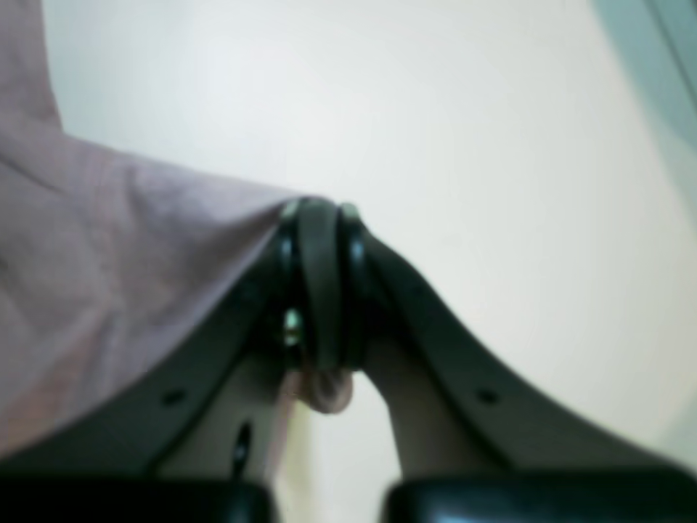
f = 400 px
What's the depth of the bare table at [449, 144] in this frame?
261 millimeters.
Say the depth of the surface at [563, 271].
289 millimeters.
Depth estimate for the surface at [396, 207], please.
248 millimeters.
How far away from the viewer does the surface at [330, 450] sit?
230 millimeters.
